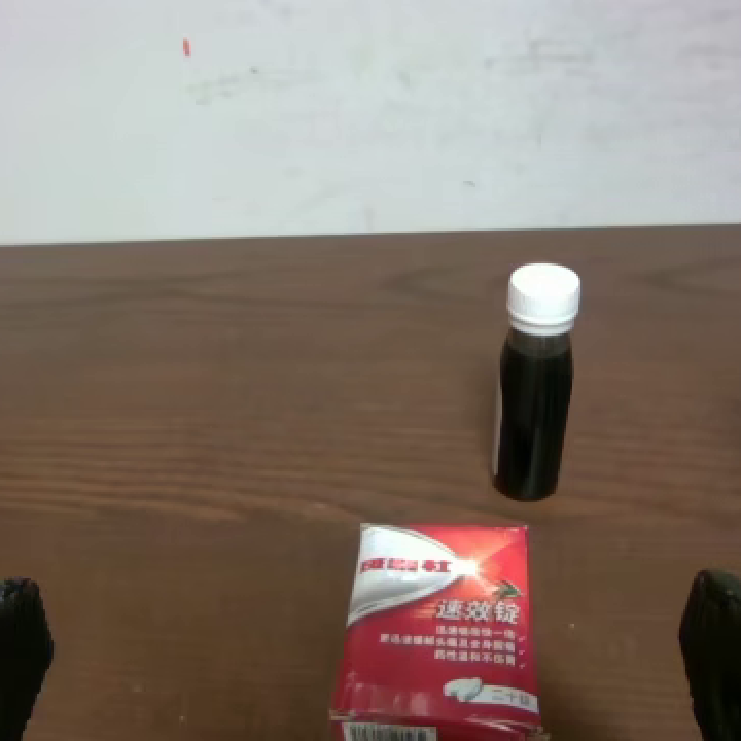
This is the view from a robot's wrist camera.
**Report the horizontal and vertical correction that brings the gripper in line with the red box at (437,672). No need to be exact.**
About 3 cm right and 9 cm down.

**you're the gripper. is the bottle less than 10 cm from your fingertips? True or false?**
false

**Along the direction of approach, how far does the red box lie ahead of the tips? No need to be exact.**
7 cm along the approach axis.

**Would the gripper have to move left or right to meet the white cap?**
Right for the white cap.

